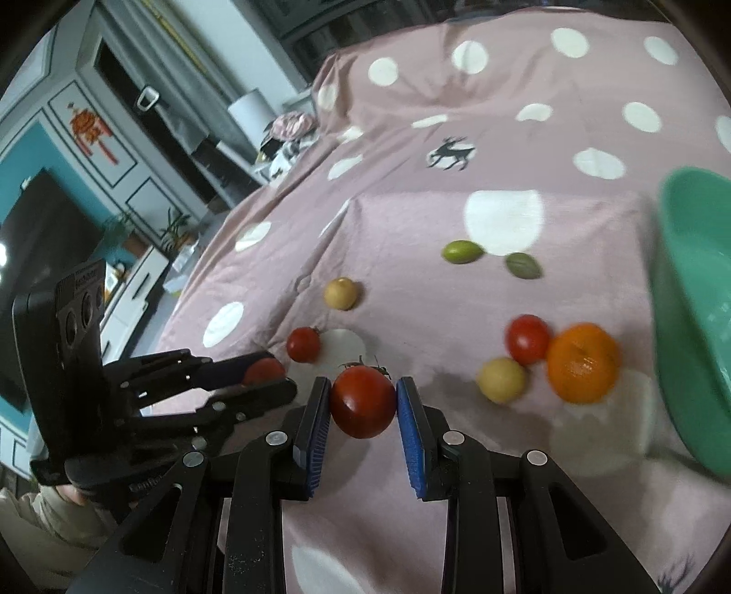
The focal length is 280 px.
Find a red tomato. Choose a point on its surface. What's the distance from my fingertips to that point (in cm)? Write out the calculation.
Where the fingertips would meet: pixel (365, 390), depth ≈ 12.9 cm
Red tomato: pixel (363, 401), depth ≈ 10.8 cm
Forward = object depth - fingertip depth = 10.8 - 12.9 = -2.1 cm
Right of the fingertips ≈ -0.1 cm
Down from the fingertips ≈ -0.1 cm
Distance = sqrt(forward^2 + right^2 + down^2) = sqrt((-2.1)^2 + (-0.1)^2 + (-0.1)^2) = 2.1 cm
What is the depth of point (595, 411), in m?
0.108
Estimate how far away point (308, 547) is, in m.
0.110
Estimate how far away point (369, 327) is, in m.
0.223
